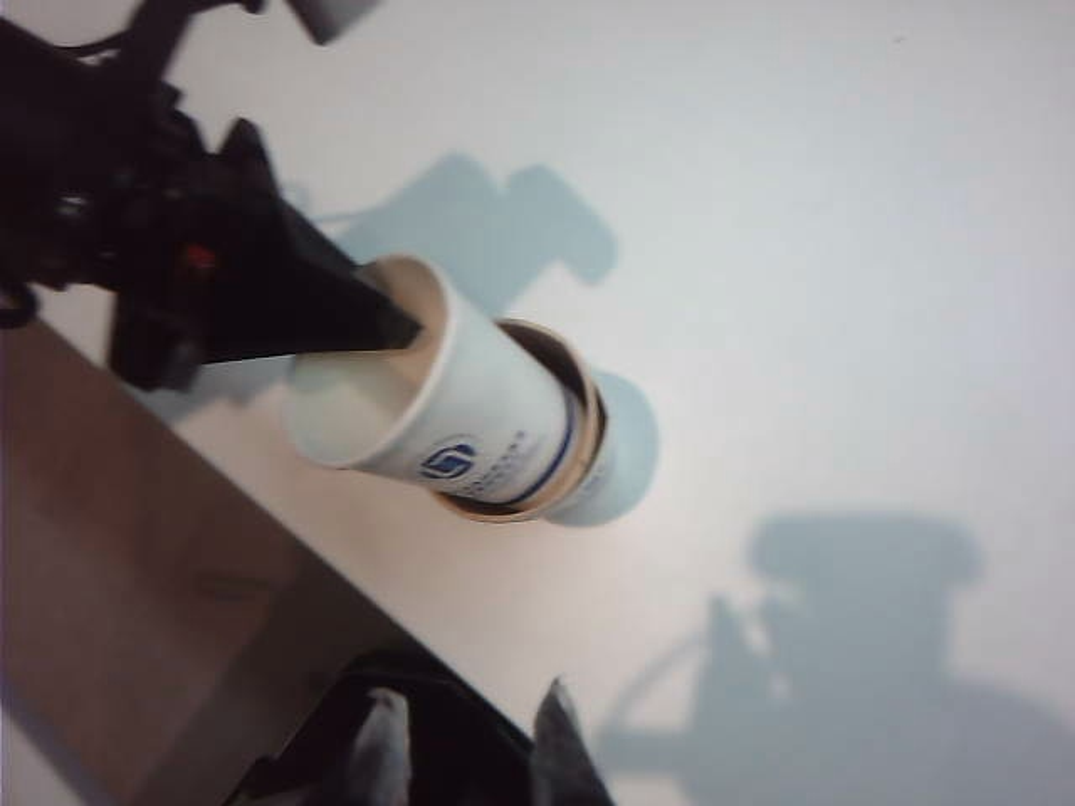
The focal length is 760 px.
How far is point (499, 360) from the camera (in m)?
0.24
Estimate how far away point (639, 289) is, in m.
0.40
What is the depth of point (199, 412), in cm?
44.2
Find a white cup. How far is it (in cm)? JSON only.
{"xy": [457, 415], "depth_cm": 22.5}
